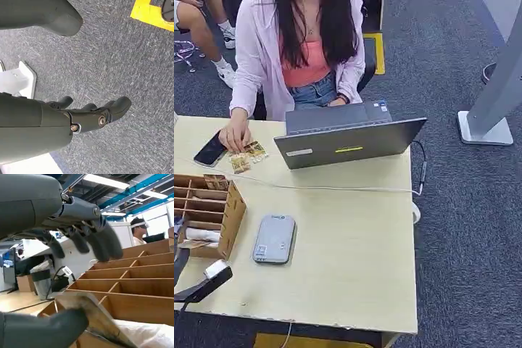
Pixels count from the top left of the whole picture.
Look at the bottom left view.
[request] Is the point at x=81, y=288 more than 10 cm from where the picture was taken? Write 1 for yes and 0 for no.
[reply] 1
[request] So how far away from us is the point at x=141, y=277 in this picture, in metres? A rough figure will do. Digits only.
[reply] 0.20
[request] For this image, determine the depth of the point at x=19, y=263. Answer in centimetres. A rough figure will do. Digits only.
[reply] 120
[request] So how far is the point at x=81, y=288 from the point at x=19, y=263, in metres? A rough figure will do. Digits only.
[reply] 1.08
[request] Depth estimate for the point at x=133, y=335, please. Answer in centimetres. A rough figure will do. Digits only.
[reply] 13
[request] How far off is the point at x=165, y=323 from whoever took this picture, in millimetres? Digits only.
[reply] 134
